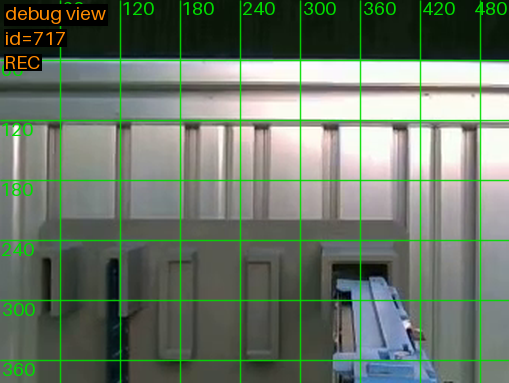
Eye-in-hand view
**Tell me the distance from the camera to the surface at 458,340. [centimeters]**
33.1 cm

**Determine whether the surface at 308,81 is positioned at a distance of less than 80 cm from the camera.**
Yep

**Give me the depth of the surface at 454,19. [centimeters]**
110.7 cm

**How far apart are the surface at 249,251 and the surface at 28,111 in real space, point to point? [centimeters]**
15.0 cm

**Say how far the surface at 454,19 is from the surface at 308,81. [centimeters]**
89.1 cm

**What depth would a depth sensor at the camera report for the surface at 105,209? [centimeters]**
35.5 cm

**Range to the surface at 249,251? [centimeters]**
33.3 cm

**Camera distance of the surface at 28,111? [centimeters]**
36.0 cm

